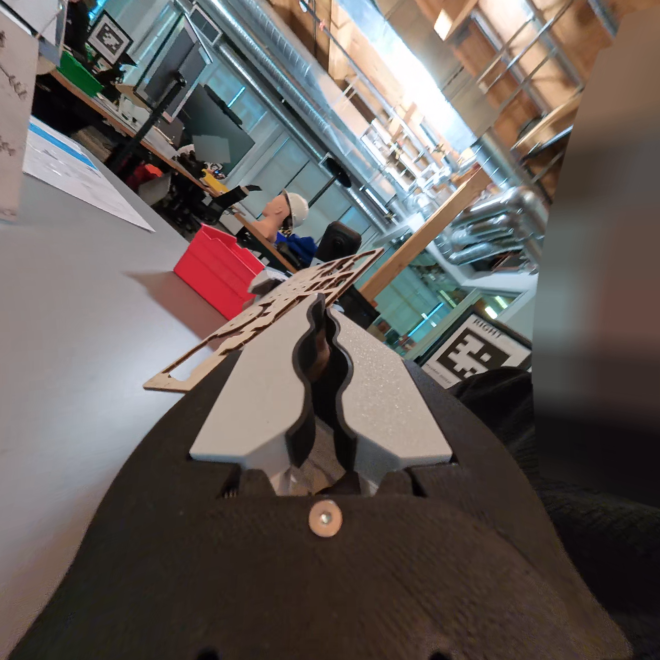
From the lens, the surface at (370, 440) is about 0.068 m away.
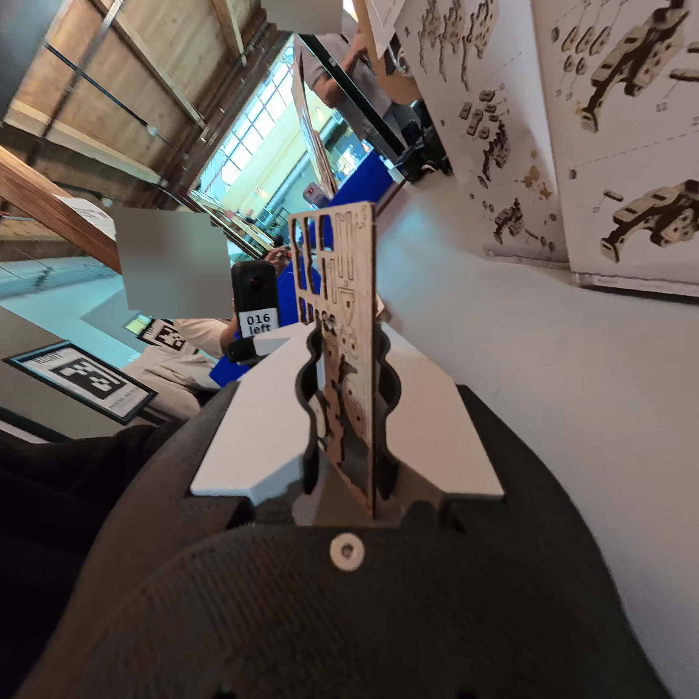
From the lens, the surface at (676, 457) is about 0.092 m away.
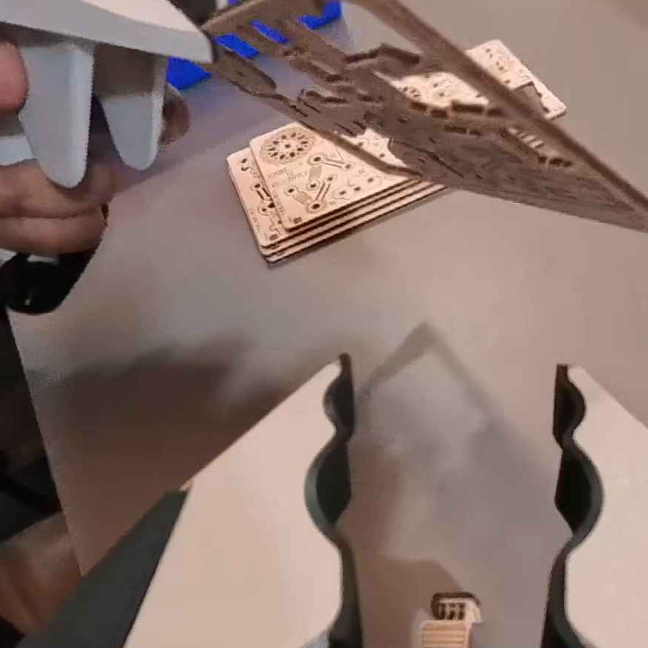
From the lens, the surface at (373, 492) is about 0.234 m away.
